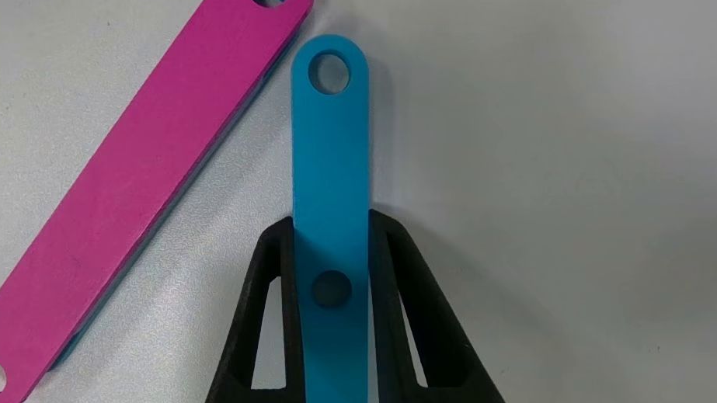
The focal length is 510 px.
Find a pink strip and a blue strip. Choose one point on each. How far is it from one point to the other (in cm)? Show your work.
Pink strip: at (220, 57), depth: about 11.1 cm
Blue strip: at (330, 117), depth: about 11.3 cm
Gap in the image plane: about 2.7 cm
Depth gap = 11.3 - 11.1 = 0.2 cm
Distance = sqrt(gap in the image plane^2 + depth gap^2) = sqrt(2.7^2 + 0.2^2) = 2.7 cm
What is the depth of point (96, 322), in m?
0.125
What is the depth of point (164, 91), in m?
0.111
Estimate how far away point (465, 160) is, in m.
0.121
